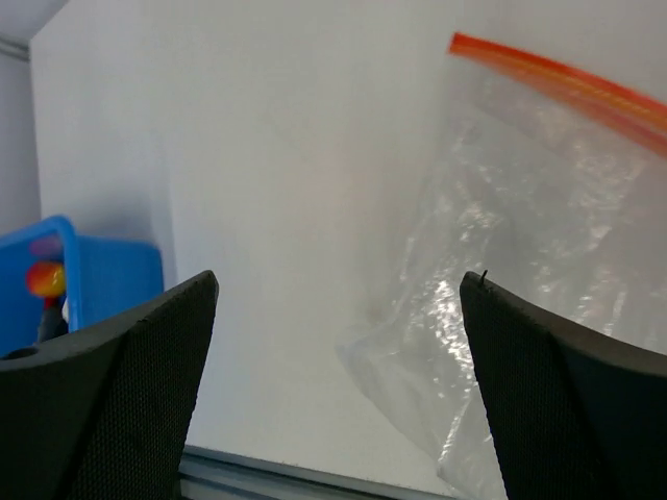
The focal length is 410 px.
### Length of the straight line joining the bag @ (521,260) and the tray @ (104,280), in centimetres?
42.7

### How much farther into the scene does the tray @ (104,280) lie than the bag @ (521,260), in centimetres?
14.7

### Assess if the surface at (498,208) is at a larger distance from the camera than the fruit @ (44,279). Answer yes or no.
No

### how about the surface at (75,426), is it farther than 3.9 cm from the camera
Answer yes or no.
Yes

